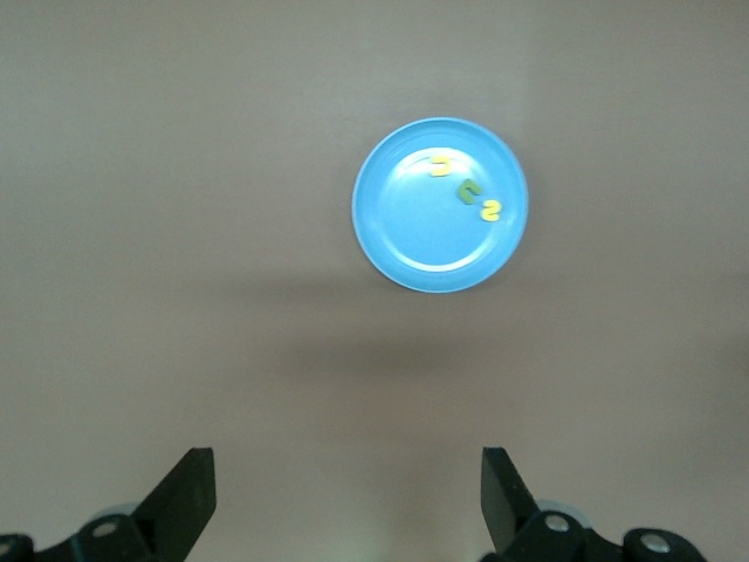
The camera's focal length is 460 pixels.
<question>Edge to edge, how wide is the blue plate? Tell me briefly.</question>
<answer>That'd be about 198 mm.</answer>
